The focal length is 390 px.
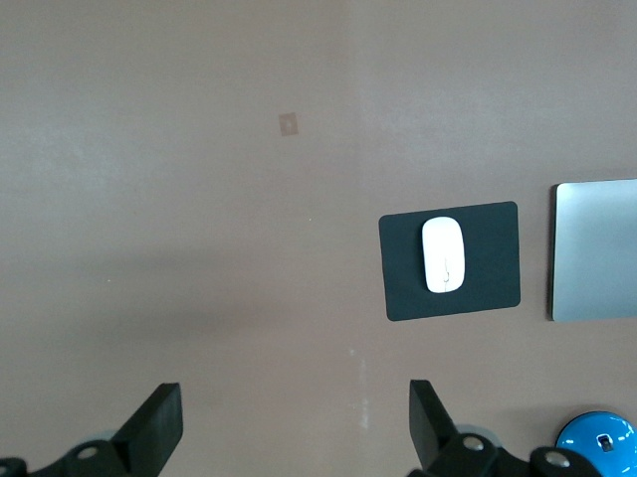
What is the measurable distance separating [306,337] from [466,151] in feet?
1.185

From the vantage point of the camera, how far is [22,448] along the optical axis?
60.2cm

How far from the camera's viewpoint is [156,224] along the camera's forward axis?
555 millimetres

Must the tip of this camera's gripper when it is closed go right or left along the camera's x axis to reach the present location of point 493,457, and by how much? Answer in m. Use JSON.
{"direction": "right", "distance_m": 0.055}

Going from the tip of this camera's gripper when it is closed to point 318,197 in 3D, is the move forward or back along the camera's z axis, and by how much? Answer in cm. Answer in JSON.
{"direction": "forward", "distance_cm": 39.1}

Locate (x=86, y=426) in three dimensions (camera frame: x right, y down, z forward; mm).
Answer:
(-370, 289, 600)

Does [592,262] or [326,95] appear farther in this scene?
[592,262]

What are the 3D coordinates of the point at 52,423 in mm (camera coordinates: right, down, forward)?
(-421, 283, 598)

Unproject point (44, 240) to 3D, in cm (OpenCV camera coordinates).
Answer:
(-40.2, -0.3, 55.4)

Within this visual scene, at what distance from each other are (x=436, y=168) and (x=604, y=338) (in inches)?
15.10

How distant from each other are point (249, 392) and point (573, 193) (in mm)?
571

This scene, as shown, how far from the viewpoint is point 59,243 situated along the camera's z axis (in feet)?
1.822

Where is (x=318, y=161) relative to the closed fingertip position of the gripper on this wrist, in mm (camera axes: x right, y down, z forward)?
(7, -178, 383)

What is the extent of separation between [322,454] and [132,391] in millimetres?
316

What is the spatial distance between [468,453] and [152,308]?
1.832 ft

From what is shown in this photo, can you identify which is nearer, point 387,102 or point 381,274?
point 387,102

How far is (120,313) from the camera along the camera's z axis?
574 mm

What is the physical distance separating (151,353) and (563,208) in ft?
2.141

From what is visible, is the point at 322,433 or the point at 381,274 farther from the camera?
the point at 322,433

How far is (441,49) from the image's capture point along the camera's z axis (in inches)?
20.83

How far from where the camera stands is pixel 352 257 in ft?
1.871

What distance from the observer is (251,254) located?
56.5 centimetres

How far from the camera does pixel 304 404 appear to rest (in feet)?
1.982

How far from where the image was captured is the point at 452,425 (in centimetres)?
11.5

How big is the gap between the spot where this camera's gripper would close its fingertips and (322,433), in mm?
511
